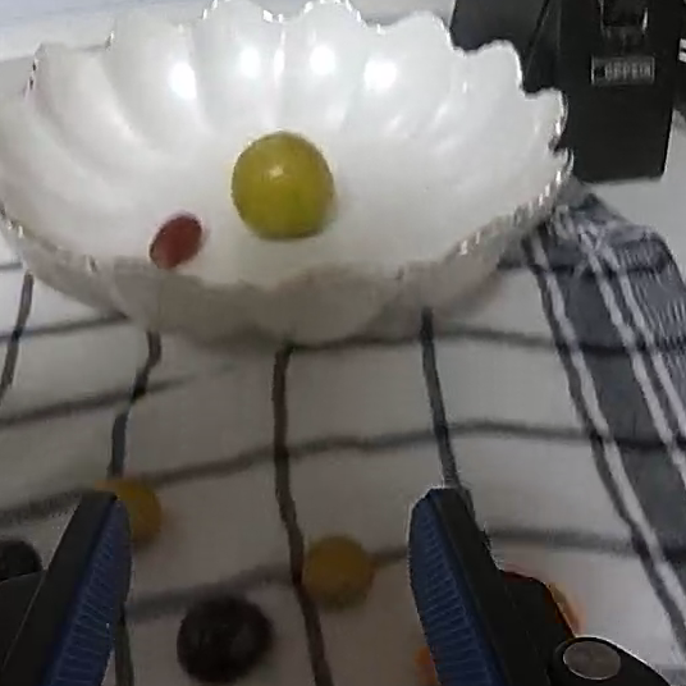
Query: which direction does the green round fruit at (283, 192) need to be dragged to reach the white scalloped bowl at (127, 133), right or left? Answer in JSON.
Result: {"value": "left"}
Query: Does the green round fruit at (283, 192) measure wider than 0.09m? Answer in JSON.
Result: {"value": false}
